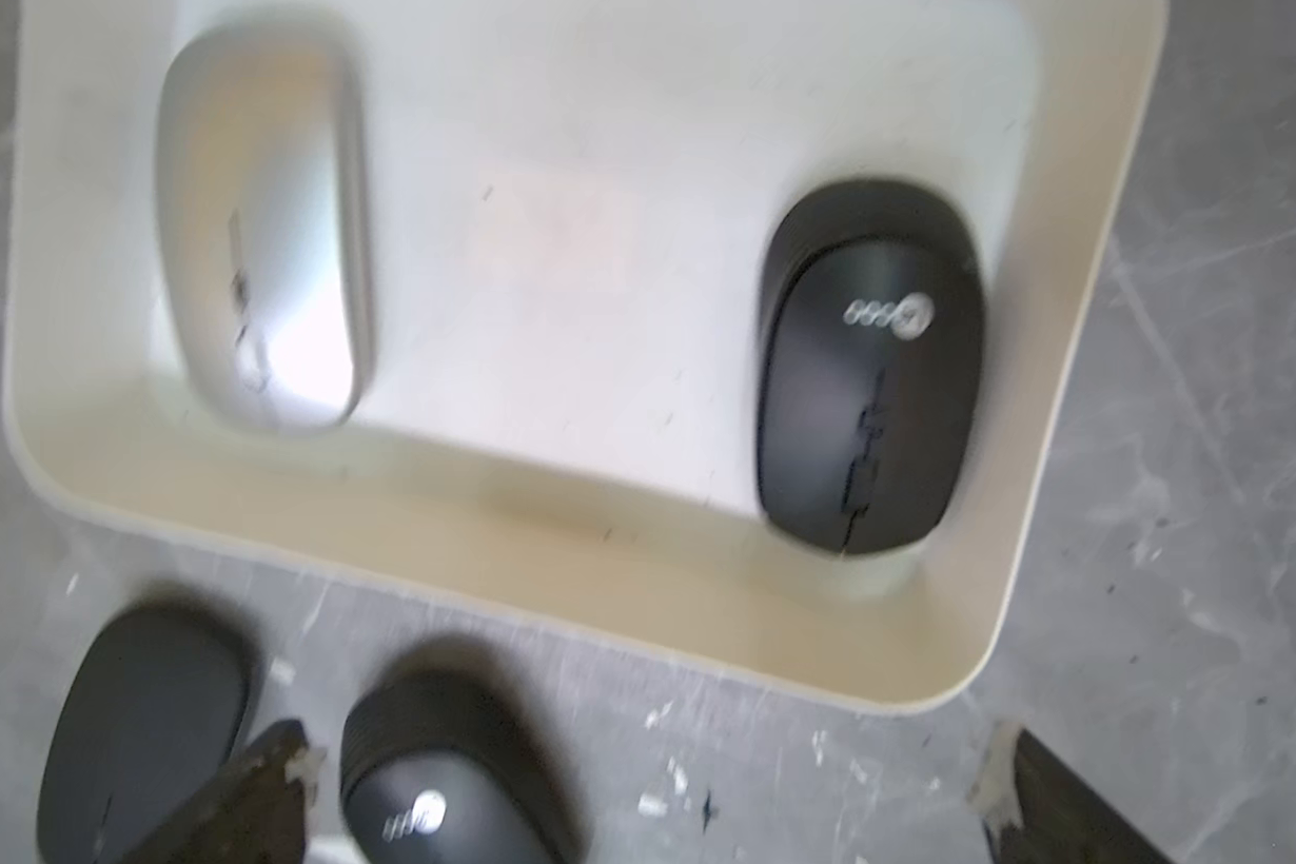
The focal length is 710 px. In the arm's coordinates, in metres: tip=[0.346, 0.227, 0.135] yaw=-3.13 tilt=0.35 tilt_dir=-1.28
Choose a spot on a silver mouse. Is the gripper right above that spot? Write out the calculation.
Silver mouse: at (258, 120)
Going straight down, the gripper lands at: (682, 473)
Gap right in the picture ≈ -0.123 m
Gap up in the picture ≈ 0.098 m
Picture right, in the arm's axes = (cos(yaw), sin(yaw)) = (cos(-3.13), sin(-3.13)) = (-1.000, -0.012)
Picture up, in the arm's axes = (-sin(yaw), cos(yaw)) = (0.012, -1.000)
Move = gap right × picture right + gap up × picture up = -0.123 × (-1.000, -0.012) + 0.098 × (0.012, -1.000) = (0.124, -0.097) m
New position = tip + move = (0.346, 0.227) + (0.124, -0.097) = (0.470, 0.130) m
Distance to move = √(0.124² + (-0.097)²) = 0.157 m
Lined up (within 0.02 m)? 0.157 ≥ 0.02, so no
